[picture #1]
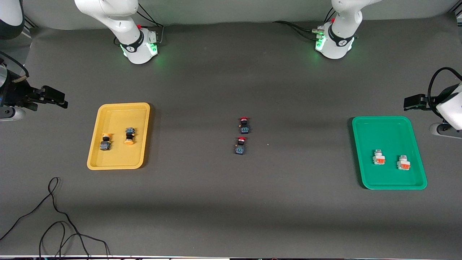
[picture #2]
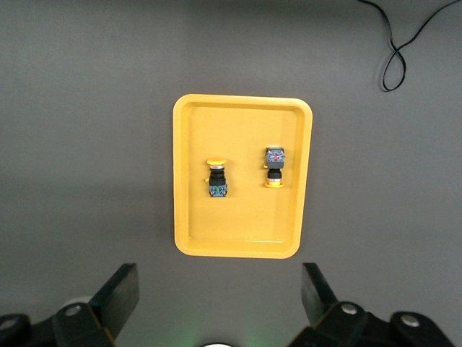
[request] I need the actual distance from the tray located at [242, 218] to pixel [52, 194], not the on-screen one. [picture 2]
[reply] 0.415 m.
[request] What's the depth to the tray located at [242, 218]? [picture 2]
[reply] 0.609 m.
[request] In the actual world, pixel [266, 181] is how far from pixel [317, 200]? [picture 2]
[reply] 0.124 m.
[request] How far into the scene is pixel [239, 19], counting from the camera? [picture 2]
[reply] 0.517 m.
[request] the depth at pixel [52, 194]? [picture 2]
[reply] 0.601 m.
